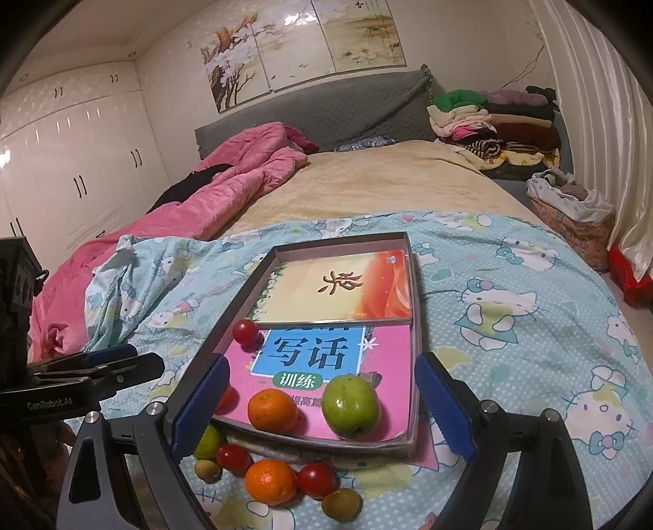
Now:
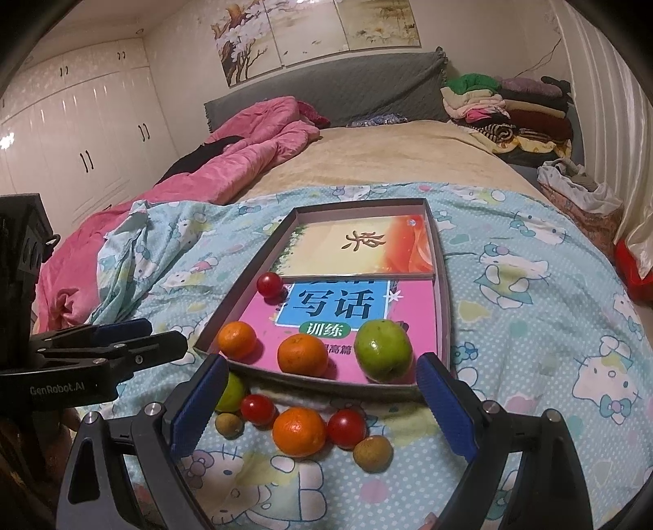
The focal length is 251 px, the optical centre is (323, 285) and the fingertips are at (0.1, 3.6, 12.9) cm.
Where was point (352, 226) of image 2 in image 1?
[330, 265]
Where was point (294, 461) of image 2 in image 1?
[269, 507]
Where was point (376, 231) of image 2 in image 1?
[354, 271]
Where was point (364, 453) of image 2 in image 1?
[333, 504]
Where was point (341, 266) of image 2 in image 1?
[316, 311]
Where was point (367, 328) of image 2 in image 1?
[333, 387]
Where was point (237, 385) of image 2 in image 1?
[213, 435]
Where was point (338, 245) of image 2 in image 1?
[315, 287]
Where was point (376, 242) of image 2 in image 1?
[353, 284]
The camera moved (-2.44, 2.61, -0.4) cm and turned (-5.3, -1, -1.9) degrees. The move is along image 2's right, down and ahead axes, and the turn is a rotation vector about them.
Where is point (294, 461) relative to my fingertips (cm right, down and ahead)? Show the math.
In image 1: (269, 507)
Lens distortion: too large to triangulate
Estimated depth: about 15.6 cm
Right of the camera: about -2.2 cm
Down from the camera: about 13.4 cm
From the fingertips = (right, down, depth) - fingertips = (-2.2, 13.4, 15.6) - (0.1, 3.6, 12.9) = (-2.3, 9.8, 2.7) cm
Between the fingers? no
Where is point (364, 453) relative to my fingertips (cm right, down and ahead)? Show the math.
In image 1: (333, 504)
Lens distortion: too large to triangulate
Estimated depth: about 13.8 cm
Right of the camera: about 2.7 cm
Down from the camera: about 11.1 cm
From the fingertips = (right, down, depth) - fingertips = (2.7, 11.1, 13.8) - (0.1, 3.6, 12.9) = (2.6, 7.5, 0.9) cm
Between the fingers? no
